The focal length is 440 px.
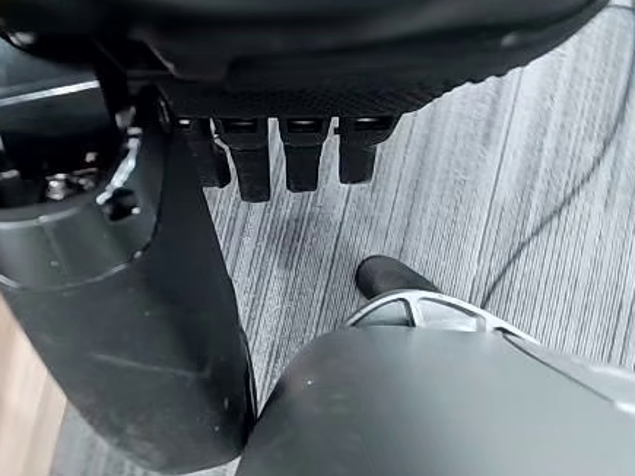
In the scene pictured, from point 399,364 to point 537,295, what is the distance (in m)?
0.413

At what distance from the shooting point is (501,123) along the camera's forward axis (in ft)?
1.593

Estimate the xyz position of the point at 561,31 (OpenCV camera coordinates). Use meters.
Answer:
(0.032, -0.027, 0.062)

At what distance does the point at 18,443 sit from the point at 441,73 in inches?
20.24

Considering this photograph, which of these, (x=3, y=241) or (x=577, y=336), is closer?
(x=3, y=241)

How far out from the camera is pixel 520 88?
1.602ft

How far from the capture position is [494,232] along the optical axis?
18.63 inches

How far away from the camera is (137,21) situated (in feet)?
0.146

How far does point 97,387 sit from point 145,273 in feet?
0.085

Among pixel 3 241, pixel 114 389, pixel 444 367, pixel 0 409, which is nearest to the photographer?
pixel 3 241

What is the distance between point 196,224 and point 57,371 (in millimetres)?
31

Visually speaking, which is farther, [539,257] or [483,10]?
[539,257]

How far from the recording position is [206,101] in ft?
0.224

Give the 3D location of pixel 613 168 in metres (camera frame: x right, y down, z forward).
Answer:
(0.289, -0.069, 0.472)

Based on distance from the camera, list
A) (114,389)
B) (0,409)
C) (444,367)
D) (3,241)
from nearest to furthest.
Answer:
(3,241), (114,389), (444,367), (0,409)

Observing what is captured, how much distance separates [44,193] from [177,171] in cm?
1.7

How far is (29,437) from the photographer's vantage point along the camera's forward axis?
40.8cm

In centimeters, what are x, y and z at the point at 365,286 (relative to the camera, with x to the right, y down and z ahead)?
(4.8, 5.0, 46.1)

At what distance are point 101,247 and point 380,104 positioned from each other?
5.1cm

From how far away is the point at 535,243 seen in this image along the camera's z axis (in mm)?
470

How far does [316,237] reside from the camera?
485mm

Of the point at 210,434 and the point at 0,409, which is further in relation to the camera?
the point at 0,409

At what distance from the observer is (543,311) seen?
0.462 m
